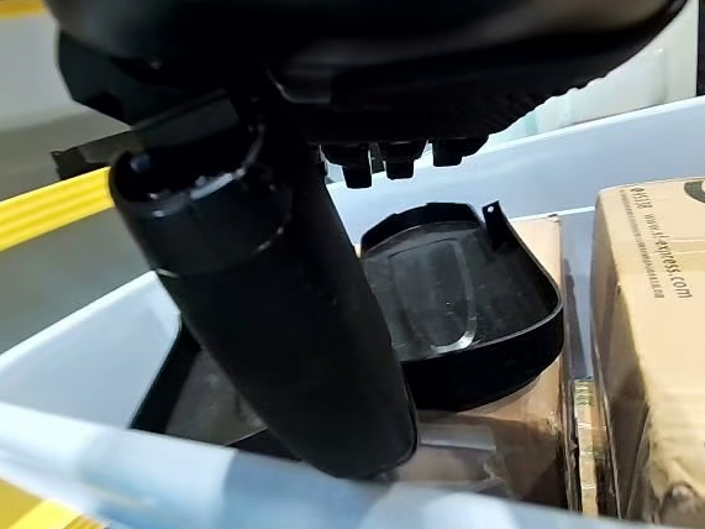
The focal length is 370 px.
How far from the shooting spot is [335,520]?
10.1cm

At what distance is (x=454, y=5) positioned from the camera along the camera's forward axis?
43 millimetres

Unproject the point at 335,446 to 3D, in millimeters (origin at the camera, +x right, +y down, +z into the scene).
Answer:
(-4, 39, 78)

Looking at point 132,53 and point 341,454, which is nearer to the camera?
point 132,53

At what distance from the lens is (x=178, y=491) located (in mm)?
126

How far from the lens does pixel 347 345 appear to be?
7.0 centimetres

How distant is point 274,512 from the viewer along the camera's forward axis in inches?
4.21

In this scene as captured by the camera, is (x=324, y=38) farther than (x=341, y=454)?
No

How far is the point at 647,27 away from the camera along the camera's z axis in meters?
0.047

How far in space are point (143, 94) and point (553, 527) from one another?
4.98 inches

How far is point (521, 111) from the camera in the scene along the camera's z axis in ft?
0.208

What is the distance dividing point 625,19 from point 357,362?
2.55 inches

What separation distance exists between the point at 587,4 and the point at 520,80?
1.2 centimetres

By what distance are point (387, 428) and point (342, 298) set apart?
0.107 feet

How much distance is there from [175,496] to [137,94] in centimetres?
12.8

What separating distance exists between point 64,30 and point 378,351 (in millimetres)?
69

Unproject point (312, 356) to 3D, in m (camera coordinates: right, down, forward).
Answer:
(-0.007, 0.017, 0.068)

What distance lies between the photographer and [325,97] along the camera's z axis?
0.056 meters

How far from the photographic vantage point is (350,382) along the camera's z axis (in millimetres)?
73

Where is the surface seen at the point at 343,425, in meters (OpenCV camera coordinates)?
(-0.002, 0.033, 0.077)
